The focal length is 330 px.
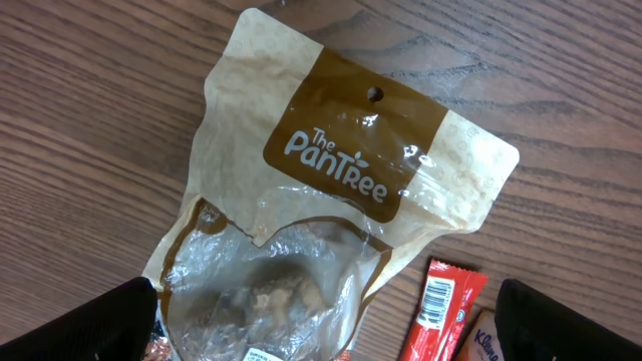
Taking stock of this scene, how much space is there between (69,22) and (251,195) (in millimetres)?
130

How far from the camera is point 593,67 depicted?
6.27 inches

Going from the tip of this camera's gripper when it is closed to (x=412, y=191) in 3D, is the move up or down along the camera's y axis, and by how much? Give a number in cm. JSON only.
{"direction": "up", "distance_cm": 2.9}

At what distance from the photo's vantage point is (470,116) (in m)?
0.169

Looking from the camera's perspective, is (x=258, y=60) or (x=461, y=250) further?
(x=461, y=250)

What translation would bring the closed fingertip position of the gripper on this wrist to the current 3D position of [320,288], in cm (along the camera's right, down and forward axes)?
(0.0, 2.6, 8.6)

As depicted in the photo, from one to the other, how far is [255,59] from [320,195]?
75 millimetres

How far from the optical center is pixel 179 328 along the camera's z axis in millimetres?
184

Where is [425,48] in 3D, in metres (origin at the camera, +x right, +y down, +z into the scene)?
(0.052, -0.066, 0.161)

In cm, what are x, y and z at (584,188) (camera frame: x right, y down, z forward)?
(14.4, 0.4, 17.7)

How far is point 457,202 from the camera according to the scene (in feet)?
0.521

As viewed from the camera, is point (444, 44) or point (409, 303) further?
point (409, 303)

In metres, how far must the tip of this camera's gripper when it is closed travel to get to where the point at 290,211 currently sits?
0.072

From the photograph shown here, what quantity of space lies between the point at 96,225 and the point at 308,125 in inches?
5.87

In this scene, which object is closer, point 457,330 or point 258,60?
point 258,60

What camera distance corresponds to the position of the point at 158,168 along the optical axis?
0.186m

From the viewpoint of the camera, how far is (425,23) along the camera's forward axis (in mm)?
158

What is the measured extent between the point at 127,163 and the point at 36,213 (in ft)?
0.235

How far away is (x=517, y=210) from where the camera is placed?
18.2 cm

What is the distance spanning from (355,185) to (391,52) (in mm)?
69

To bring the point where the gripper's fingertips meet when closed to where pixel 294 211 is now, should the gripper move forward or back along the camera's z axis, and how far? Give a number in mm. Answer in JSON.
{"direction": "forward", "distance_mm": 67}

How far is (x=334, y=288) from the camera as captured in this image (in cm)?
18.3

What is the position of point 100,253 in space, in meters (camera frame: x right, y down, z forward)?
(-0.140, 0.045, 0.204)

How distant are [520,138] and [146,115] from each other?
0.201 meters

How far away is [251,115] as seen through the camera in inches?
6.12
